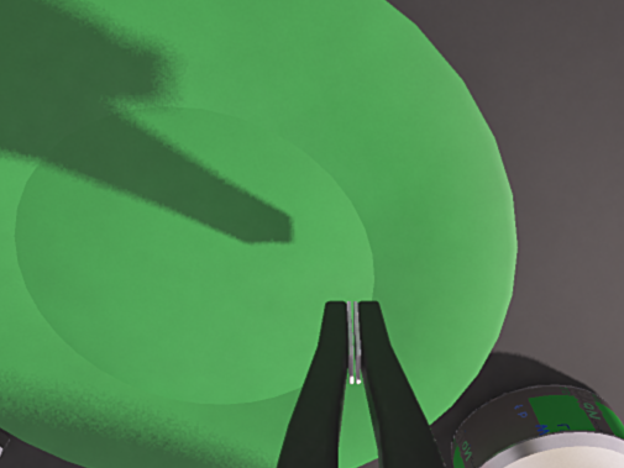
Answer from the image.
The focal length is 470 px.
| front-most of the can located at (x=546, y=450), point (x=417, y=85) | point (x=417, y=85) |
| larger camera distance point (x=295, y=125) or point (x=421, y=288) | point (x=421, y=288) |
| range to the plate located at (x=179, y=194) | 17.2 centimeters |
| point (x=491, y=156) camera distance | 14.8 centimeters |
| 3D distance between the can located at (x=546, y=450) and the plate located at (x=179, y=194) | 18.1 centimeters |
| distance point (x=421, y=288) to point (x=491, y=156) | 5.8 centimeters |
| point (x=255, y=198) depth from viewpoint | 17.1 centimeters |
